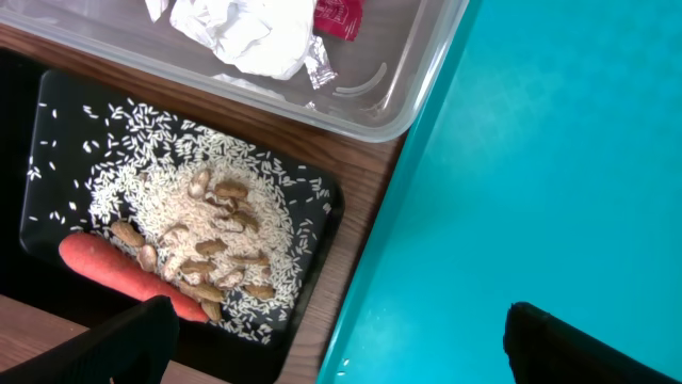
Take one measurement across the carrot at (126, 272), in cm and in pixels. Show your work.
Physical size: about 12.4 cm
Edge pixels: (61, 242), (201, 308)
Size in pixels = sqrt((201 - 61)^2 + (308 - 242)^2) = 155 px
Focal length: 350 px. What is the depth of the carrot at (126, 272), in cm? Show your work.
Distance from the camera = focal length * physical size / size in pixels = 350 * 12.4 / 155 = 28.0 cm
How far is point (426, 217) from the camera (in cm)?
26.8
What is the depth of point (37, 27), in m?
0.235
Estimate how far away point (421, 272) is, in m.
0.278
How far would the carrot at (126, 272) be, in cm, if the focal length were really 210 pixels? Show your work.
Distance from the camera = focal length * physical size / size in pixels = 210 * 12.4 / 155 = 16.8 cm
